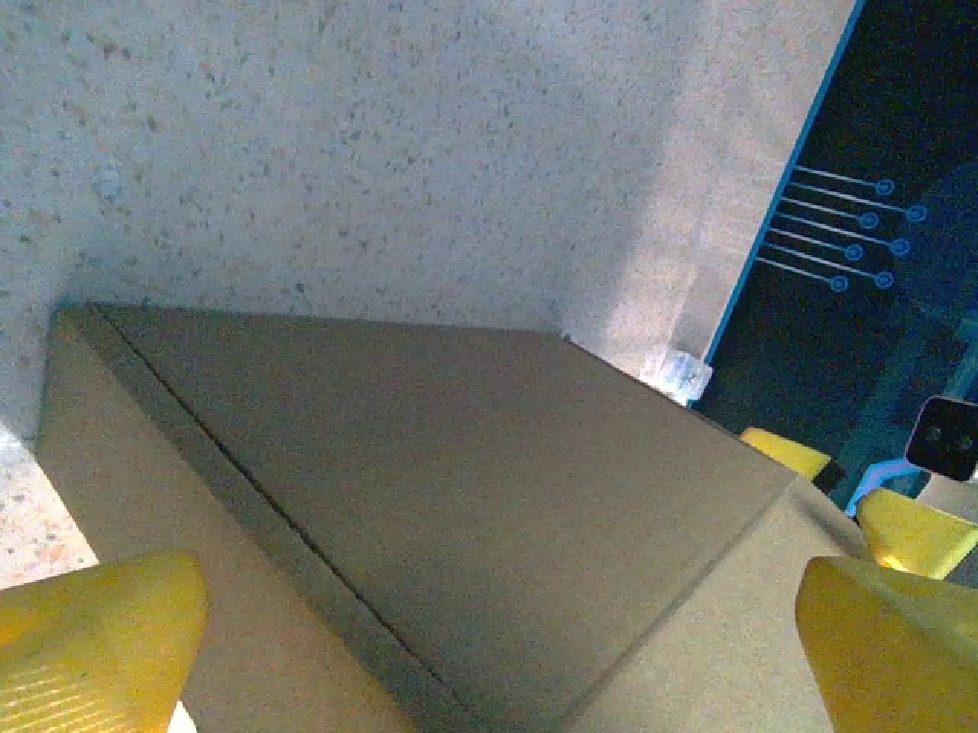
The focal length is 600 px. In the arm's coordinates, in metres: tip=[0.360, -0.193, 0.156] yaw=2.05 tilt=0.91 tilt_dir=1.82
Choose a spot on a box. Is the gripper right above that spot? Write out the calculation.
Box: pixel (459, 458)
Going straight down, the gripper lands at: (103, 295)
Offset right in the picture: about 0.045 m
Offset up in the picture: about -0.043 m
Picture right, in the arm's axes = (cos(yaw), sin(yaw)) = (cos(2.05), sin(2.05)) = (-0.461, 0.887)
Picture up, in the arm's axes = (-sin(yaw), cos(yaw)) = (-0.887, -0.461)
Move = offset right * picture right + offset up * picture up = 0.045 * (-0.461, 0.887) + (-0.043) * (-0.887, -0.461) = (0.017, 0.060) m
Target = tip + move = (0.360, -0.193) + (0.017, 0.060) = (0.377, -0.133) m
Length of the move = sqrt(0.017^2 + 0.060^2) = 0.062 m
Lined up (within 0.02 m)? 0.062 >= 0.02, so no
